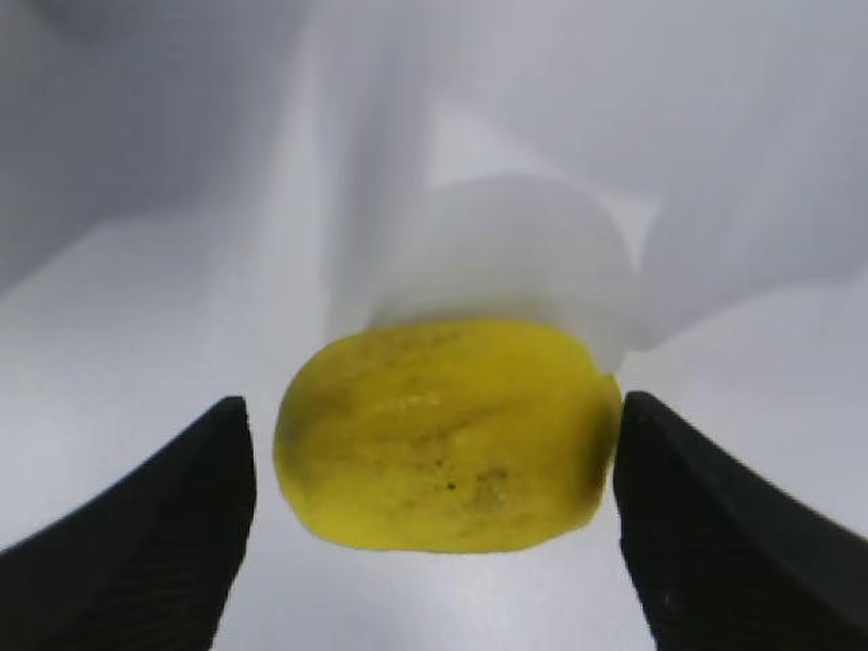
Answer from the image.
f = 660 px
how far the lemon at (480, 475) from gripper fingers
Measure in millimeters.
That's about 12 mm.

